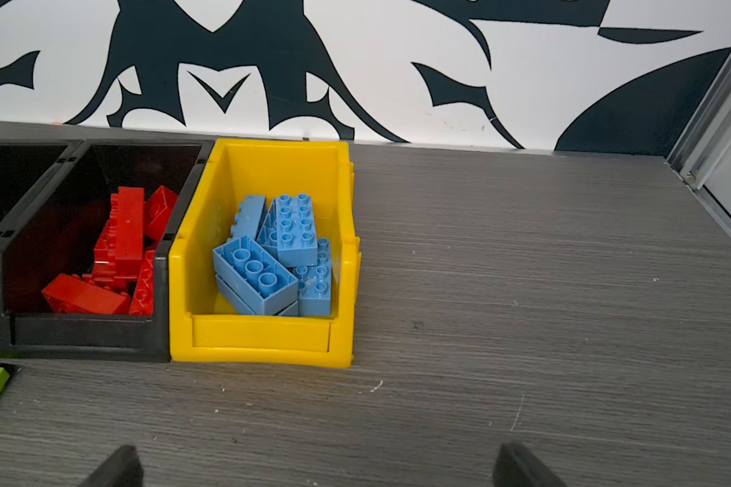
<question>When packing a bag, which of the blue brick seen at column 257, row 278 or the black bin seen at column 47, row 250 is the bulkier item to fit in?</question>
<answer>the black bin</answer>
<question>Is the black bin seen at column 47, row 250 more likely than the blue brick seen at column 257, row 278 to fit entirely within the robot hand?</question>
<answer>no</answer>
